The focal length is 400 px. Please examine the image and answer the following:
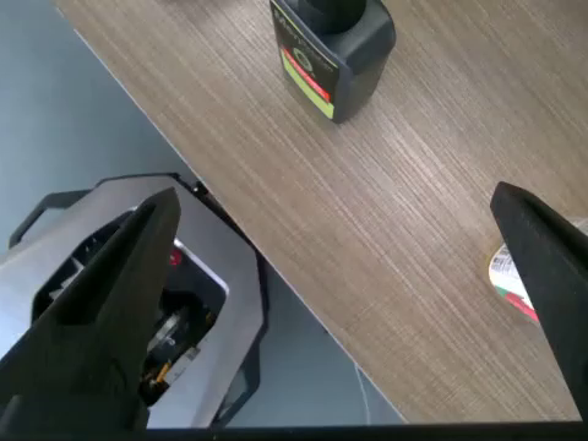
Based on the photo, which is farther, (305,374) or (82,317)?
(305,374)

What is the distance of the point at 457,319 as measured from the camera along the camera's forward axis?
0.905ft

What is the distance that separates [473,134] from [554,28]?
100 millimetres

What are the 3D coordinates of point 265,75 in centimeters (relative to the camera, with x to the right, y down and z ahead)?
(-2.1, -10.6, 29.0)

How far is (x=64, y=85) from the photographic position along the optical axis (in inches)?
41.57

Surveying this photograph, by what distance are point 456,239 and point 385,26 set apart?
160mm

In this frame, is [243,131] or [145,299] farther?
[243,131]

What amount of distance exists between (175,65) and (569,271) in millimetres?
287

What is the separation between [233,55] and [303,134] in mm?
78

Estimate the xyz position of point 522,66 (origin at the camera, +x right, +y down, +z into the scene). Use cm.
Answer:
(16.5, -11.1, 28.2)

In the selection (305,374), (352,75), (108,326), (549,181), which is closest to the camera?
(108,326)

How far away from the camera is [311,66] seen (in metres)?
0.213

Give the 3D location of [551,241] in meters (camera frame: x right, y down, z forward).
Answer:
(0.057, 0.005, 0.087)

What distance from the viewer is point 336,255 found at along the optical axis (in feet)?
0.925

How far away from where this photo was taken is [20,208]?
1040 millimetres

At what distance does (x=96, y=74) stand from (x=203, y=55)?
3.021 ft

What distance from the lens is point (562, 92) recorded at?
28.0 centimetres

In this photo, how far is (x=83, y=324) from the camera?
78 mm

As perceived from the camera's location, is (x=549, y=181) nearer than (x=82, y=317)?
No

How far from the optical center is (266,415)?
39.51 inches

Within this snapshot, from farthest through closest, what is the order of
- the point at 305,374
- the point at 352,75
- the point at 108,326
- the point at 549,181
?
the point at 305,374
the point at 549,181
the point at 352,75
the point at 108,326

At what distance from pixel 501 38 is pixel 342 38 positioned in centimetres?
17.4

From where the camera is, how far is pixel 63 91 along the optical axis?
1055 mm
